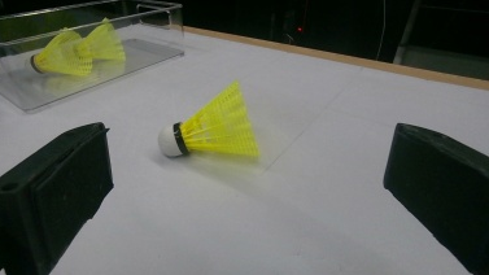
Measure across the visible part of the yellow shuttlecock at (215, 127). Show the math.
Real size ≈ 7.7 cm
Edge pixels: (158, 144), (248, 118)
Apparent size = sqrt((248 - 158)^2 + (144 - 118)^2) = 94 px
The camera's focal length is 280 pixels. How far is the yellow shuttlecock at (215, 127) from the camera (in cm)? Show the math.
Distance = focal length * real size / apparent size = 280 * 7.7 / 94 = 22.9 cm
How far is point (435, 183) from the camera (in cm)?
7.4
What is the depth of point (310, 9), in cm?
134.9
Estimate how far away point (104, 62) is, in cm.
35.8
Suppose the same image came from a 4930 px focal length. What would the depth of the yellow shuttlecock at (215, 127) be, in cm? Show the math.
Distance = focal length * real size / apparent size = 4930 * 7.7 / 94 = 403.8 cm
